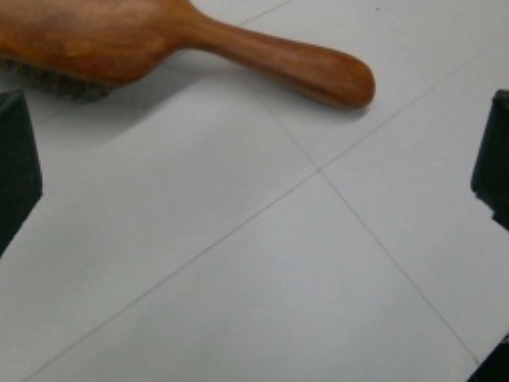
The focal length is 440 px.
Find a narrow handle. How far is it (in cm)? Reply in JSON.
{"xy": [318, 69], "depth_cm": 22.0}
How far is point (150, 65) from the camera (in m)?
0.196
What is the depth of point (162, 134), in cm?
21.2
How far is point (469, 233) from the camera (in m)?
0.215
